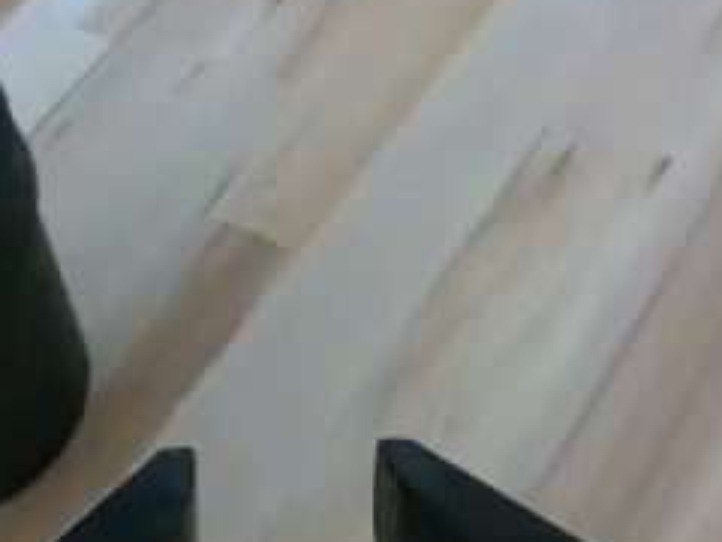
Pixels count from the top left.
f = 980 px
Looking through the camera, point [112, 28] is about 0.40 m away.
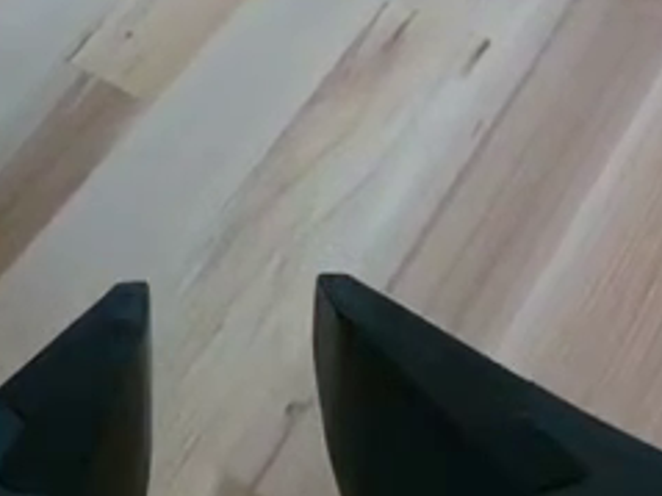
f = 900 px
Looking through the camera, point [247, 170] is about 0.29 m away.
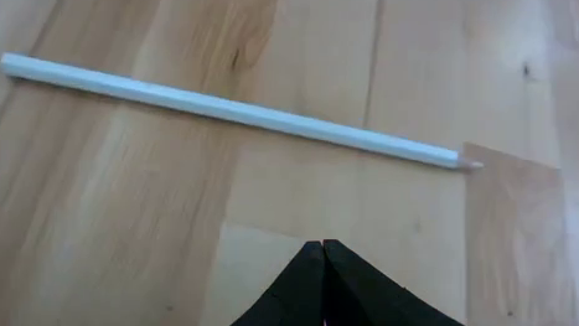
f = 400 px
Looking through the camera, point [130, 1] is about 0.16 m away.
